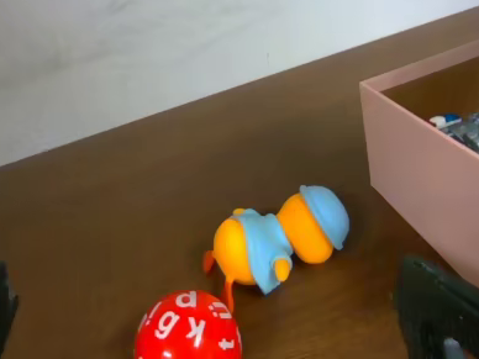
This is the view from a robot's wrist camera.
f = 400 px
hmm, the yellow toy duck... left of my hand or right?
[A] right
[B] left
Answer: [A]
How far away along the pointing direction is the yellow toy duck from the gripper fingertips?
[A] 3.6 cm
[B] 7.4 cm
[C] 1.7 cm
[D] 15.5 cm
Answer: [D]
